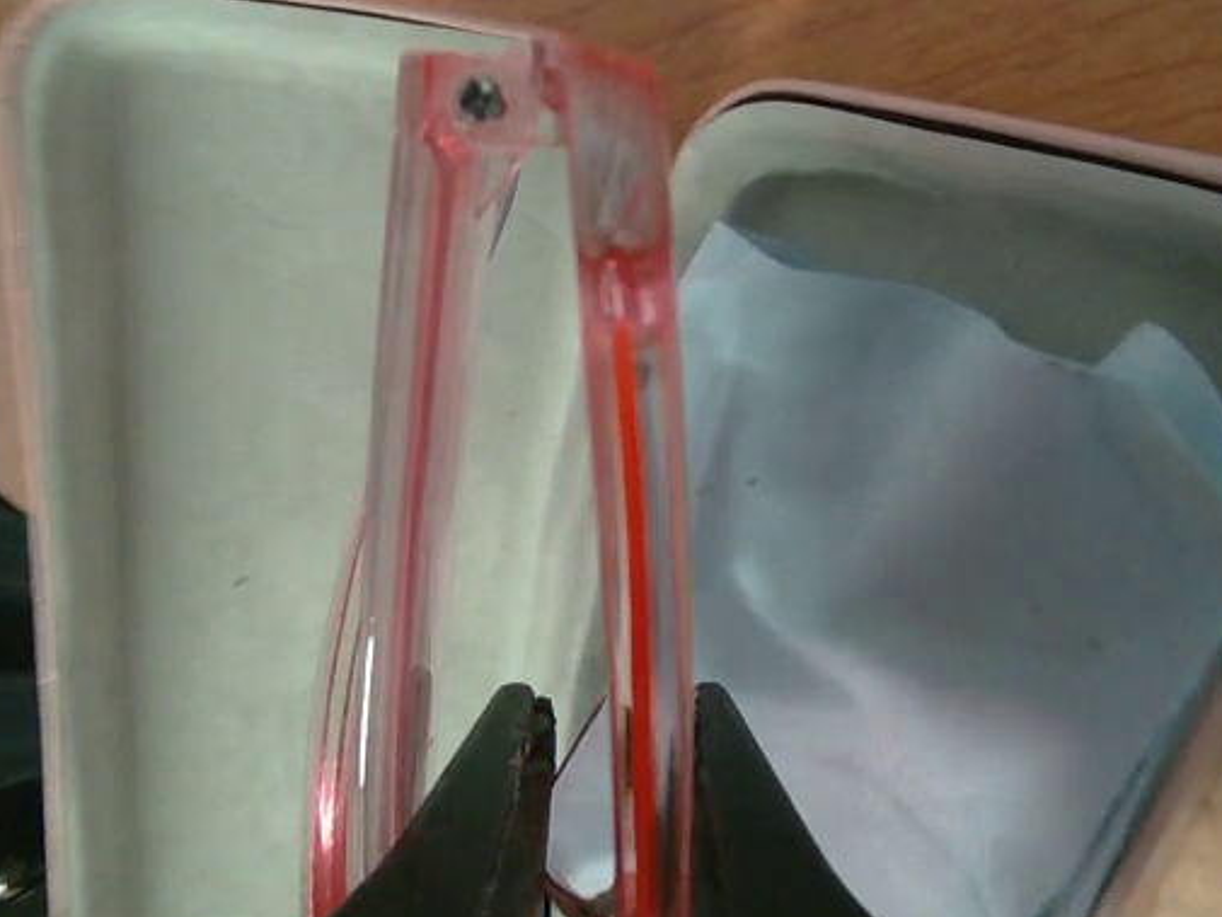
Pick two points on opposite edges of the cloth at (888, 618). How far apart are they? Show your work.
Real size ≈ 5.0 cm
Edges: (695, 574), (1200, 690)
Apparent size = √((1200 − 695)² + (690 − 574)²) = 518 px
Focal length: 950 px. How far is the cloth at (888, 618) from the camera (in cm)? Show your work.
Distance = focal length × real size / apparent size = 950 × 5.0 / 518 = 9.2 cm
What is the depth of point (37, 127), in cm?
10.0
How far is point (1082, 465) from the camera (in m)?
0.085
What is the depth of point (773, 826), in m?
0.065
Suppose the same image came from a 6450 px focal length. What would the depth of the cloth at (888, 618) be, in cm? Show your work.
Distance = focal length × real size / apparent size = 6450 × 5.0 / 518 = 62.3 cm
